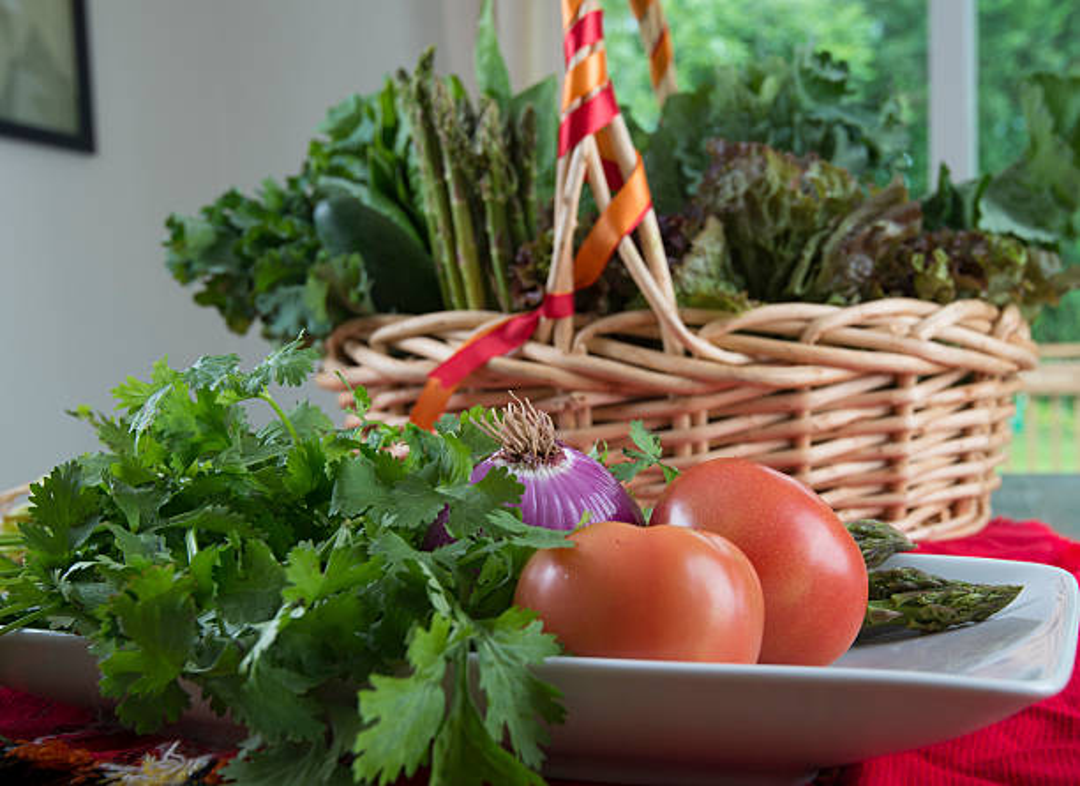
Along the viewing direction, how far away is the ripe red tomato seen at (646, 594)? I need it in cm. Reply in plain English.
Along the camera's viewing axis, the ripe red tomato seen at (646, 594) is 53.6 cm out.
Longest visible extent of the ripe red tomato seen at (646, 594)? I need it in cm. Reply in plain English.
The object referred to as the ripe red tomato seen at (646, 594) is roughly 8.2 cm long.
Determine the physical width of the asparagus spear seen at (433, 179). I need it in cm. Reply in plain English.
The true width of the asparagus spear seen at (433, 179) is 1.2 cm.
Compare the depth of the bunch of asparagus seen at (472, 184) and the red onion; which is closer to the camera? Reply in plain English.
Comparing the bunch of asparagus seen at (472, 184) with the red onion, the nearer to the camera is the red onion.
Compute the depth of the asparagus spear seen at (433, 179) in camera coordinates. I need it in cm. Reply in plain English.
Judging by eye, the asparagus spear seen at (433, 179) is 89.6 cm from the camera.
